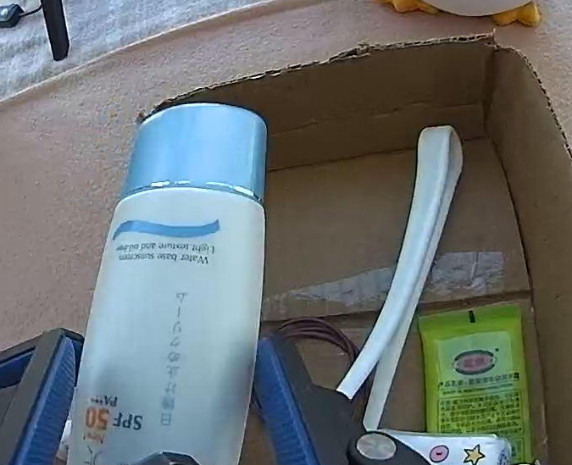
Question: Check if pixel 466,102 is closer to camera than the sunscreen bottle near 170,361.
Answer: no

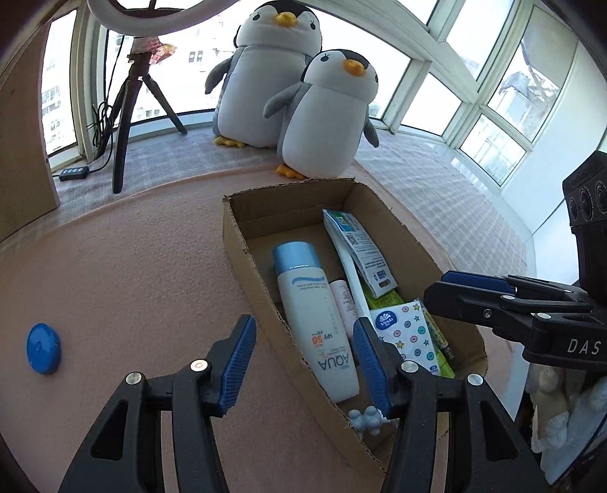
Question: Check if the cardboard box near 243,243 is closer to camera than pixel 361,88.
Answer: yes

